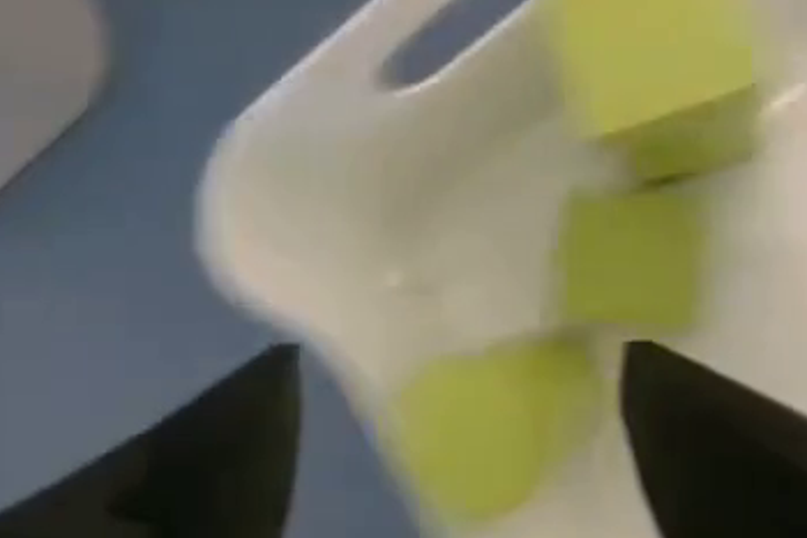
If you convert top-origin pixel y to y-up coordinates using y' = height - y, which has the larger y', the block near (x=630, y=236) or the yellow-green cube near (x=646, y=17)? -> the yellow-green cube
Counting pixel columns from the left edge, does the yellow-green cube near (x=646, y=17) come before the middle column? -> no
